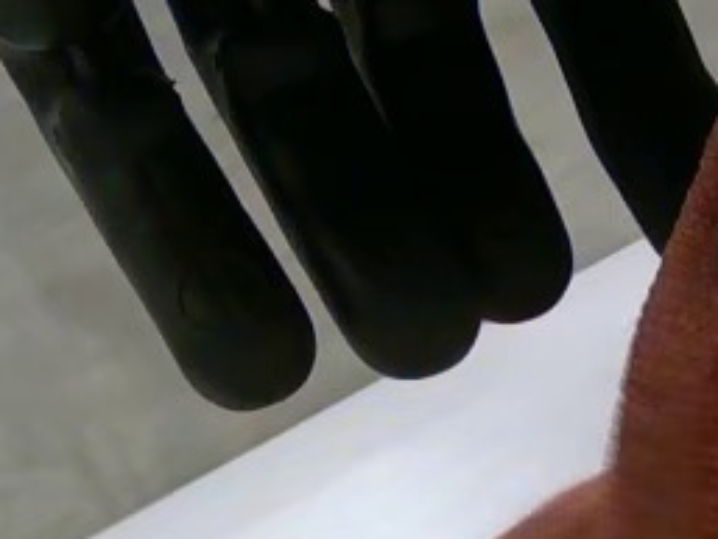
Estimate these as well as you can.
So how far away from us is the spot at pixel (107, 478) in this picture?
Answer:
0.567 m
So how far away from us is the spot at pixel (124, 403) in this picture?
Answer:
0.574 m
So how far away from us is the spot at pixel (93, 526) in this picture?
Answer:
0.562 m
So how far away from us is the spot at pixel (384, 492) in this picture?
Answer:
0.372 m
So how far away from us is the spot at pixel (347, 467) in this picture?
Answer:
0.438 m
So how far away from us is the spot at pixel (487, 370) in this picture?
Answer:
0.503 m
